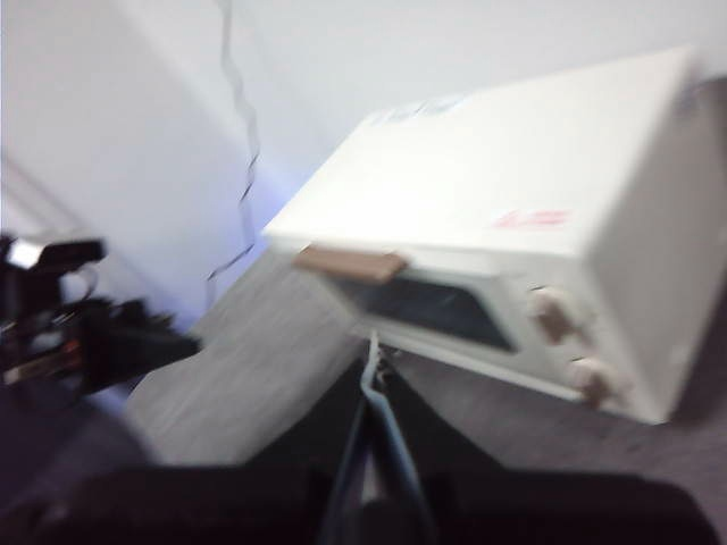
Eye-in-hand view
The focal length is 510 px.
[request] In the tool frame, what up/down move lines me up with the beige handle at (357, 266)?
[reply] It's 6.7 cm down.
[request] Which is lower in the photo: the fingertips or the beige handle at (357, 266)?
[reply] The fingertips are lower in the photo.
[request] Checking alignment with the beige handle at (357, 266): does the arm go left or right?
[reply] From what I can see, left.
